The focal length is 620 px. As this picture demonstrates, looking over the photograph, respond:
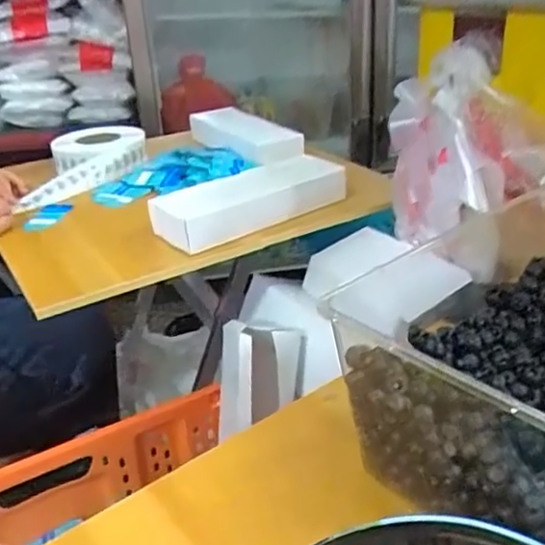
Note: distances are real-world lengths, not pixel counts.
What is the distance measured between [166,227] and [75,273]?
0.495 feet

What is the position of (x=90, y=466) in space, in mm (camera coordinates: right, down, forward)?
(-258, 275, 896)

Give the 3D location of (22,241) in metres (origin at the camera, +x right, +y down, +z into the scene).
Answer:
(-0.356, -0.044, 0.908)

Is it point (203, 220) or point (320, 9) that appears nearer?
point (203, 220)

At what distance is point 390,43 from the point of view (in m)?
1.43

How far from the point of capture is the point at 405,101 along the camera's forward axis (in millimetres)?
718

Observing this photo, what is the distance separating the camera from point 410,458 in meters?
0.40

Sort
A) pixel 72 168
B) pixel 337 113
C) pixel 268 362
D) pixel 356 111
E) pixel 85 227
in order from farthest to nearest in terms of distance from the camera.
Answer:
pixel 337 113
pixel 356 111
pixel 72 168
pixel 85 227
pixel 268 362

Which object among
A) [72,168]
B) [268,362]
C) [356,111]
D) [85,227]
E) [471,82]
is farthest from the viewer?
[356,111]

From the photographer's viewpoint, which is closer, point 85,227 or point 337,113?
point 85,227

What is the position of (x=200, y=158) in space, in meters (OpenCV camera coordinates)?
(-0.120, -0.191, 1.054)

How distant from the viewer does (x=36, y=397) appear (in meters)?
0.93

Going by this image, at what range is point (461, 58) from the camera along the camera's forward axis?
634 mm

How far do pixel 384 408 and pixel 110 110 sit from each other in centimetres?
148.5

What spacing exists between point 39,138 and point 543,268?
1.40 meters

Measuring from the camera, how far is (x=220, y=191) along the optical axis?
2.931 feet

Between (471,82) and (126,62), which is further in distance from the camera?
(126,62)

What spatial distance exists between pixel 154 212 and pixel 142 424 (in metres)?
0.31

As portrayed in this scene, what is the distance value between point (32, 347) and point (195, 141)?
524mm

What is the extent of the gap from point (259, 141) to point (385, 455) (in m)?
0.78

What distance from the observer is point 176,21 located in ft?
5.08

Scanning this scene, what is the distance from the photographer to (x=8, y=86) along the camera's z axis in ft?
5.25

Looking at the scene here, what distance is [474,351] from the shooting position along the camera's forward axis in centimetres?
48.9
